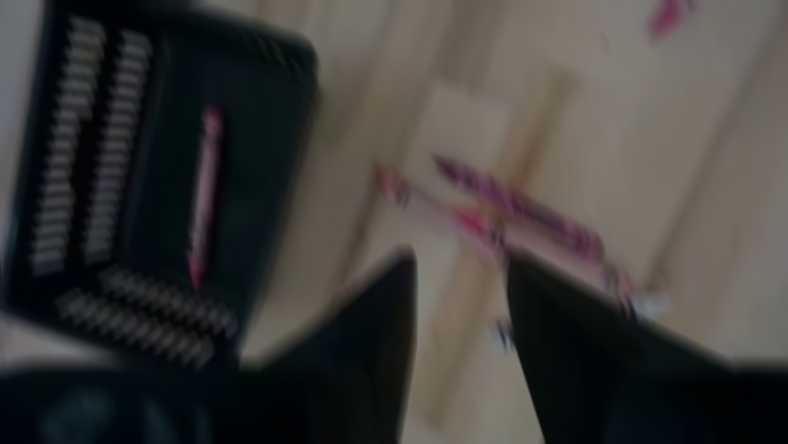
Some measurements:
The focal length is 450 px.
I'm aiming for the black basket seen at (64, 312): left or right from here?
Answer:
Left
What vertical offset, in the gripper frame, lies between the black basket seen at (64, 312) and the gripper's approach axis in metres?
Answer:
Down: 0.065 m
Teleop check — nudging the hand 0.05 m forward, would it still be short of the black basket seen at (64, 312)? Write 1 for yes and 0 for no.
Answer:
1
